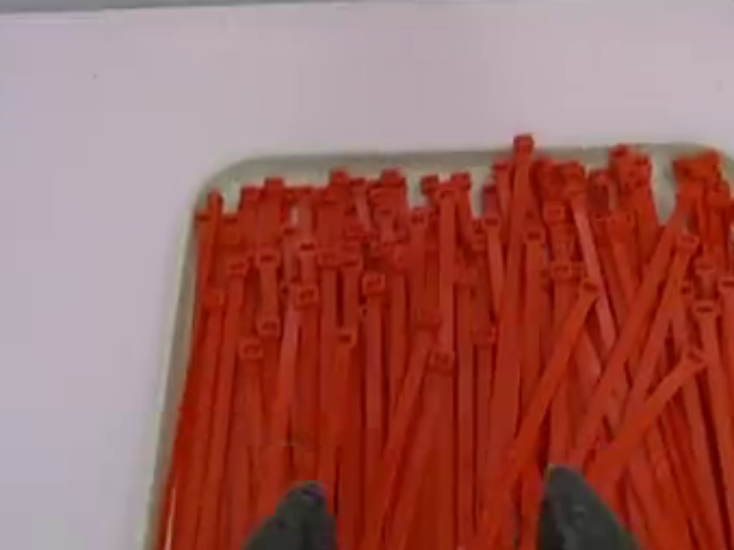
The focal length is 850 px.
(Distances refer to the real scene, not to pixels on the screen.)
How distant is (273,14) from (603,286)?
256 millimetres

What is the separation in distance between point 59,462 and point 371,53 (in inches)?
10.11

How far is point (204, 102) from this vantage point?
43.9 cm

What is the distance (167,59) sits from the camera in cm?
45.9

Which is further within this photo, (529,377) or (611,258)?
(611,258)

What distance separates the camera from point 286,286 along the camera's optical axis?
1.157 feet

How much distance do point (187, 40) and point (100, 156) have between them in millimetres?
93

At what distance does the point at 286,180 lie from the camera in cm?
39.9

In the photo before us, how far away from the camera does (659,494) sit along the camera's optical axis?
0.975 ft

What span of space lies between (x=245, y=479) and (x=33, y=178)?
0.638 ft

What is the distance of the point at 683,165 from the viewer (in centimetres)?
38.6

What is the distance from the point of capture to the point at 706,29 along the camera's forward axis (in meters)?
0.46

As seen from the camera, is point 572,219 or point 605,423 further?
point 572,219

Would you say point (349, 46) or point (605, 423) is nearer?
point (605, 423)

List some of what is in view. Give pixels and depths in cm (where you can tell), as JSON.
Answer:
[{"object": "tray", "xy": [180, 336], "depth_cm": 35.1}, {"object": "cable ties", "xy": [522, 358]}]

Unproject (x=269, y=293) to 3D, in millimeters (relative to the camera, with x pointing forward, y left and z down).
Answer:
(353, 39, 7)

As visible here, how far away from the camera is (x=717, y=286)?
0.34m

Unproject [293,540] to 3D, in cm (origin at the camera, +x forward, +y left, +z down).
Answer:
(9.1, 0.7, 2.7)
